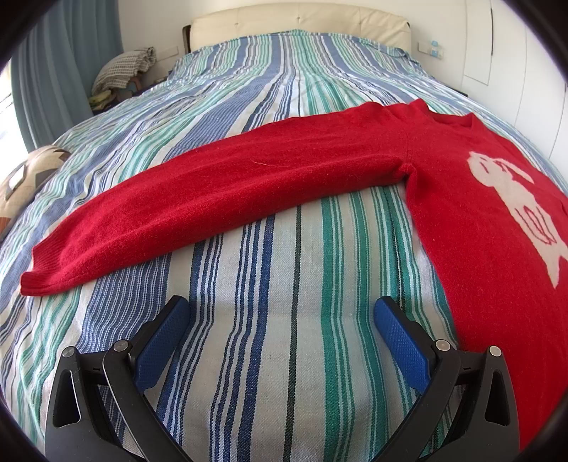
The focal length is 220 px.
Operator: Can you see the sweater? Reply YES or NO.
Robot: YES
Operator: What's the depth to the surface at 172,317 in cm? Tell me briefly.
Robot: Its depth is about 8.0 centimetres.
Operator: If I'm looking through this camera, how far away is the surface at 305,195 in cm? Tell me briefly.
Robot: Around 12.9 centimetres.
